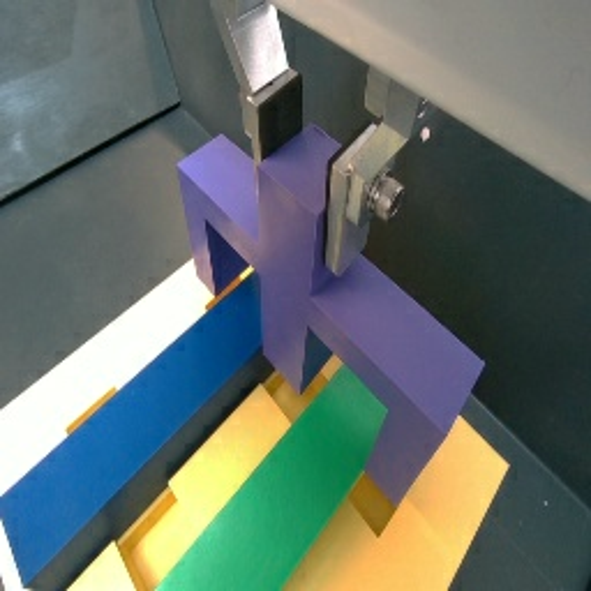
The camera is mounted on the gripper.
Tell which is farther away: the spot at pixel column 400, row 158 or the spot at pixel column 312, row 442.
The spot at pixel column 400, row 158
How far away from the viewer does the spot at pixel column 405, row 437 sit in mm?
About 143 mm
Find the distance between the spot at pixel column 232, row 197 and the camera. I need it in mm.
About 178 mm
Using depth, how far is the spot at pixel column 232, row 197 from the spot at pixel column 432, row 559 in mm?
About 173 mm
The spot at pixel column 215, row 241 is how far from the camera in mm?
About 208 mm
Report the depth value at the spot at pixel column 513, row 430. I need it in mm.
About 273 mm
